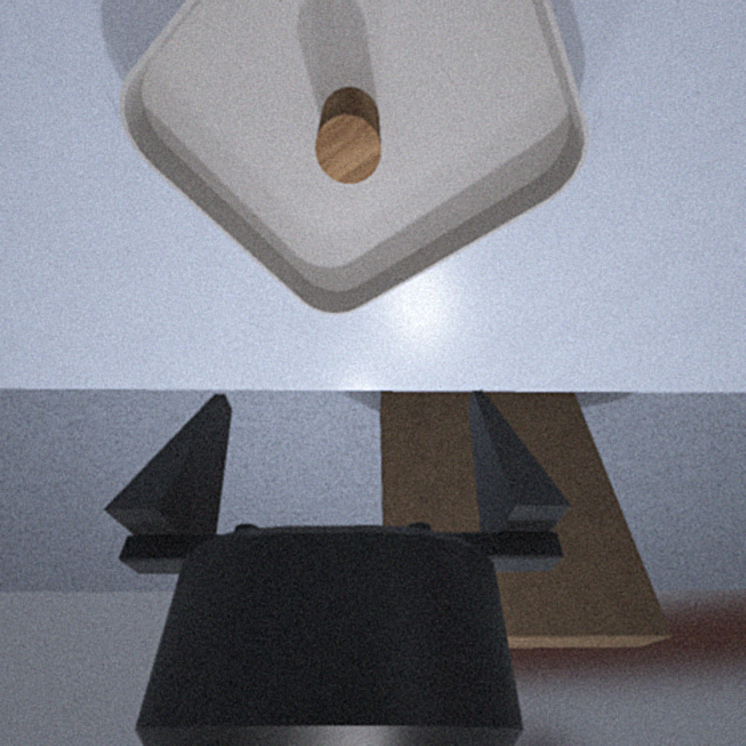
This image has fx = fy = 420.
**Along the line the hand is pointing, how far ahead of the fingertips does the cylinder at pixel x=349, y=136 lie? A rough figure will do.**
7 inches along the approach axis.

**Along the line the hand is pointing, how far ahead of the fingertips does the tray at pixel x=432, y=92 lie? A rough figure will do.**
9 inches along the approach axis.

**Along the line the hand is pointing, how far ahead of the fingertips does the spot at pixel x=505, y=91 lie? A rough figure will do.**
9 inches along the approach axis.

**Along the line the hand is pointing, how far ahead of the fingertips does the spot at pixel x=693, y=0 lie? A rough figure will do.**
9 inches along the approach axis.

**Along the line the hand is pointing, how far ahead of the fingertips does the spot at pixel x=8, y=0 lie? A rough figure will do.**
9 inches along the approach axis.

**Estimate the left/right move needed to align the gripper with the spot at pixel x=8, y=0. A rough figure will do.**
From here, 7 inches to the left.

